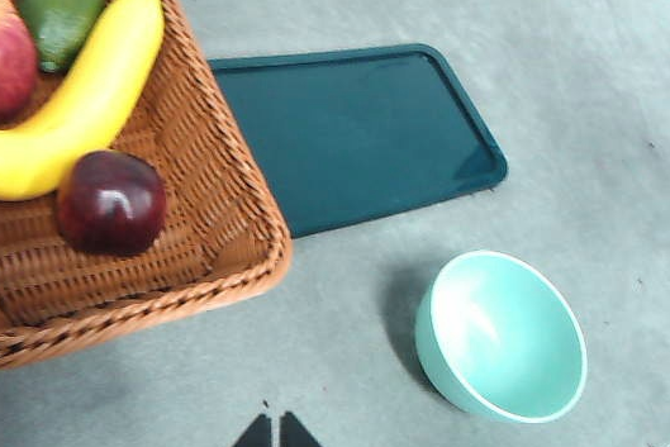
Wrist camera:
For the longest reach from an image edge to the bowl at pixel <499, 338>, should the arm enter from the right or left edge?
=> left
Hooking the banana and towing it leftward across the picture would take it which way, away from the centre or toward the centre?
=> away from the centre
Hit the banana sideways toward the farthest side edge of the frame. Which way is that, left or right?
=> right
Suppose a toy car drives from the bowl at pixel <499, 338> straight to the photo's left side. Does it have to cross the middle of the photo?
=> yes
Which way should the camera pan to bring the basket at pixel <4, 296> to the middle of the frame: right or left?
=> left
